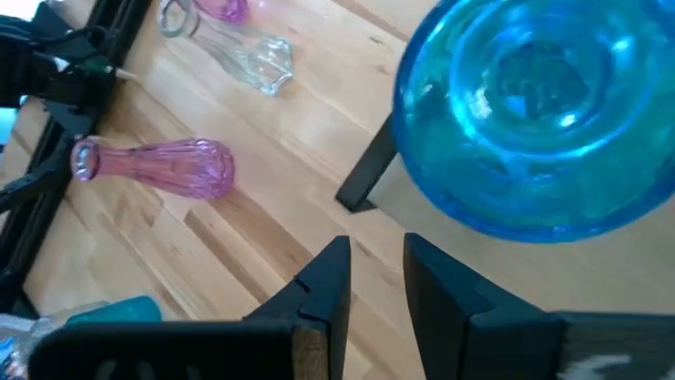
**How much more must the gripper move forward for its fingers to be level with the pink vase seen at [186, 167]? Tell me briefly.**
24.1 cm along the approach axis.

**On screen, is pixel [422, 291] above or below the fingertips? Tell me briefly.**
Pixel [422, 291] appears below the fingertips in the photo.

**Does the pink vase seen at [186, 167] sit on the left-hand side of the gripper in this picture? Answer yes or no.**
yes

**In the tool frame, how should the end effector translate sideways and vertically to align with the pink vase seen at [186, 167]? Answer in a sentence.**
It's 17.5 cm to the left and 4.6 cm down in the gripper's frame.

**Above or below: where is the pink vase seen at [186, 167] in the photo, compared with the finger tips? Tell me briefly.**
The pink vase seen at [186, 167] appears above the finger tips in the photo.

